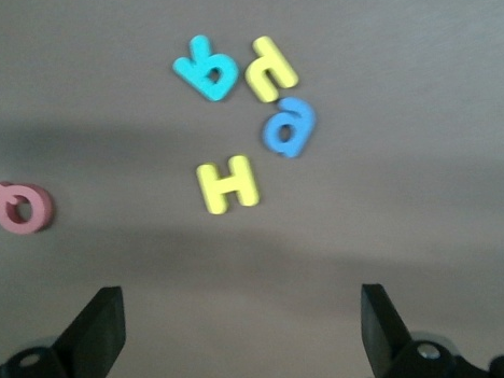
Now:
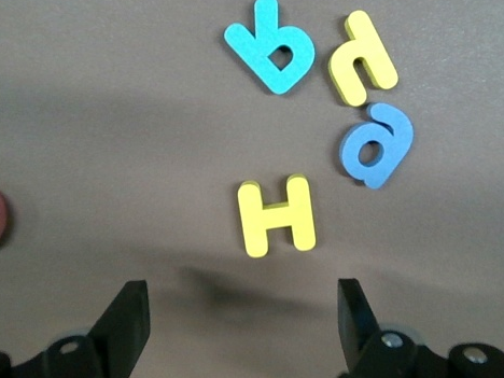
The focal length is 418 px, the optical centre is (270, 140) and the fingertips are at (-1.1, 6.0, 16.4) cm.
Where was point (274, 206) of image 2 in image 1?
[224, 177]
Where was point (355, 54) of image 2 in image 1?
[265, 66]
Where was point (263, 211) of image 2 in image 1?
[216, 181]
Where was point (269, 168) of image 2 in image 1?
[217, 152]
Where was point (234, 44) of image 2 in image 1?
[181, 71]
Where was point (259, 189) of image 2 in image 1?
[211, 166]
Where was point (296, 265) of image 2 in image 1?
[247, 216]
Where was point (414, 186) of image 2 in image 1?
[321, 153]
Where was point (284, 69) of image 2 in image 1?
[218, 83]
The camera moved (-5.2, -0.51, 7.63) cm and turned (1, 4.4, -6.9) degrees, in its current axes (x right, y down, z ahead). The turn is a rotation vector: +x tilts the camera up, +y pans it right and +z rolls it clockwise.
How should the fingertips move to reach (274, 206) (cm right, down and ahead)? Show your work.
Same point in image 1: (224, 177)
Lens distortion: small
Without the rotation = (224, 177) rotated by (-1, -4.4, 6.9) degrees = (187, 177)
Disparity in x = 187 - 274 = -87 px
Pixels from centre = 187 - 270 = -83 px
Depth = (focal length * move right - pixels from centre * move ahead) / disparity = (418 * (-5.2) - (-83) * 7.63) / (-87) = (-2173.6 - (-633.29)) / (-87) = -1540.31 / (-87) = 17.7 cm
Right of the camera = (x - centre x) * depth / focal length = (274 - 270) * 17.7 / 418 = 0.2 cm
Down from the camera = (y - centre y) * depth / focal length = (206 - 140) * 17.7 / 418 = 2.8 cm
Offset = (right, down, depth) - fingertips = (0.2, 2.8, 17.7) - (-1.1, 6.0, 16.4) = (1.3, -3.2, 1.3) cm
Between the fingers? no
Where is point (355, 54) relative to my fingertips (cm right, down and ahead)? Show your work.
Same point in image 1: (265, 66)
Lens distortion: small
Without the rotation = (265, 66) rotated by (-1, -4.4, 6.9) degrees = (241, 71)
Disparity in x = 241 - 355 = -114 px
Pixels from centre = 241 - 270 = -29 px
Depth = (focal length * move right - pixels from centre * move ahead) / disparity = (418 * (-5.2) - (-29) * 7.63) / (-114) = (-2173.6 - (-221.27)) / (-114) = -1952.33 / (-114) = 17.1 cm
Right of the camera = (x - centre x) * depth / focal length = (355 - 270) * 17.1 / 418 = 3.5 cm
Down from the camera = (y - centre y) * depth / focal length = (54 - 140) * 17.1 / 418 = -3.5 cm
Offset = (right, down, depth) - fingertips = (3.5, -3.5, 17.1) - (-1.1, 6.0, 16.4) = (4.6, -9.5, 0.7) cm
Between the fingers? no
